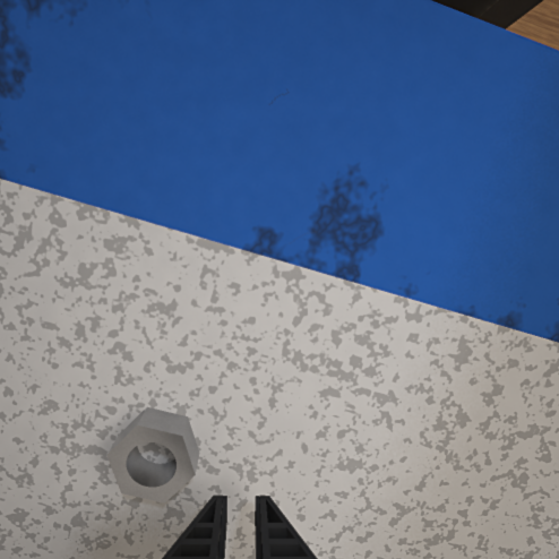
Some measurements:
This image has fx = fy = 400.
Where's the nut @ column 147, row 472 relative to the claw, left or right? left
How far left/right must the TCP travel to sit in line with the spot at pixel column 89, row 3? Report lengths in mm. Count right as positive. -53
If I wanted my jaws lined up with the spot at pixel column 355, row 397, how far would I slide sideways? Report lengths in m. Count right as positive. 0.051
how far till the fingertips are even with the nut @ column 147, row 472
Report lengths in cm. 1.5
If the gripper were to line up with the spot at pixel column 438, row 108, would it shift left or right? right
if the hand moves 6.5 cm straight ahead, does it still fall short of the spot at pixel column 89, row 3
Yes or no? No
